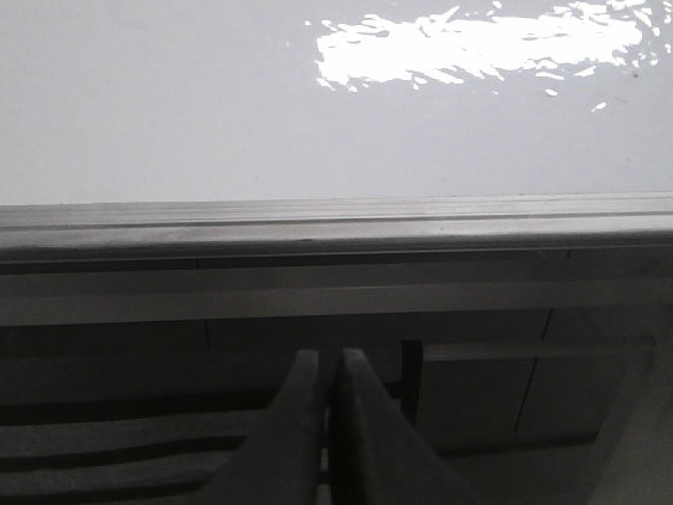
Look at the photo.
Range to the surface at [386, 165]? 254 millimeters
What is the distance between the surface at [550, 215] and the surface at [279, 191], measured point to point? 115 millimeters
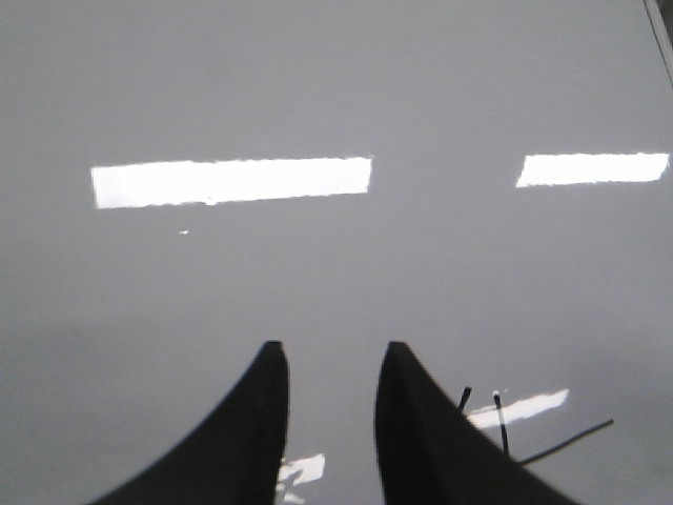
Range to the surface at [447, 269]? 359 millimeters
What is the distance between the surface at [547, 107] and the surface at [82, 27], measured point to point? 353 millimeters
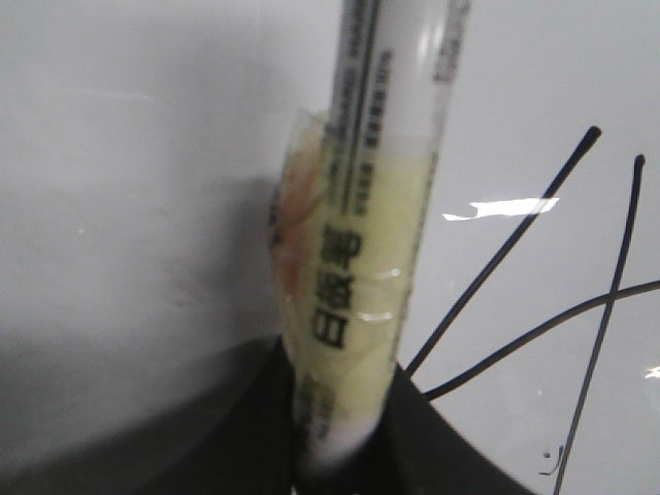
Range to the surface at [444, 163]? 130 millimeters
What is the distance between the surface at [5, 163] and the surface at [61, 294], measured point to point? 27 millimeters
